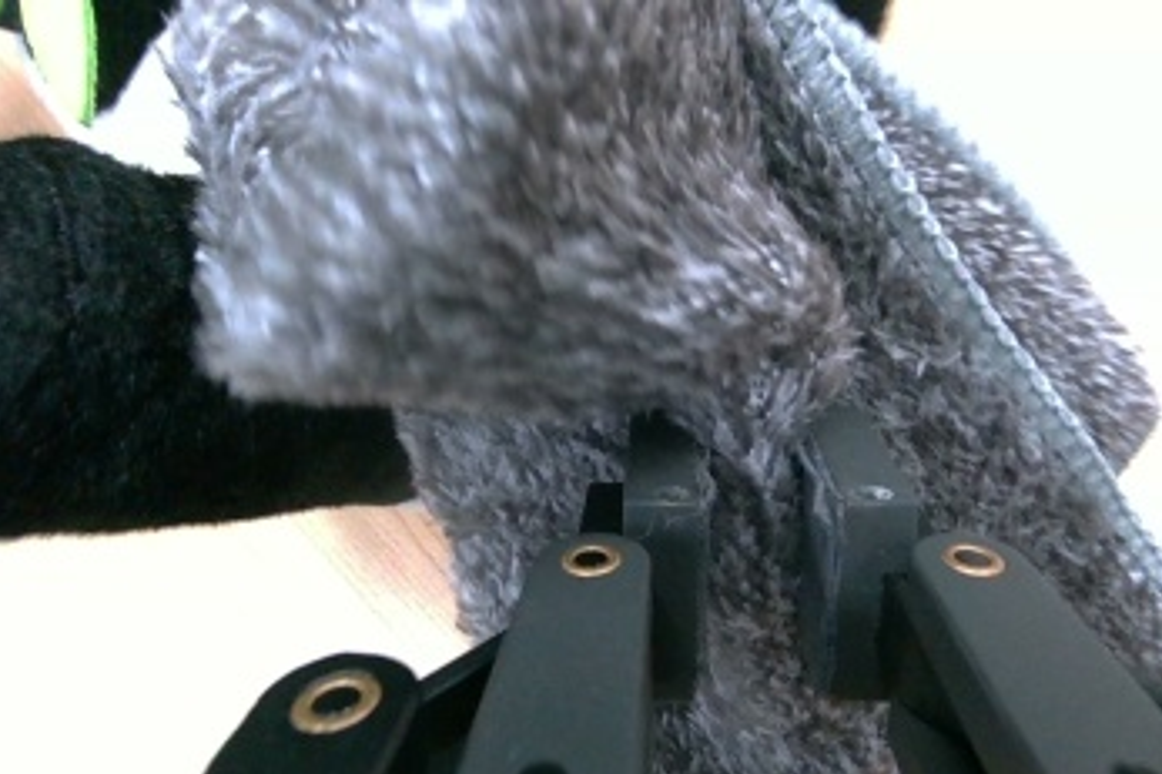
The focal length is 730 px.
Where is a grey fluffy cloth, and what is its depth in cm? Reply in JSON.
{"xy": [607, 269], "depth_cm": 7.8}
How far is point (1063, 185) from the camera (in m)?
0.19
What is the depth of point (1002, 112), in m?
0.20
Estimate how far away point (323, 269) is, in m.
0.07
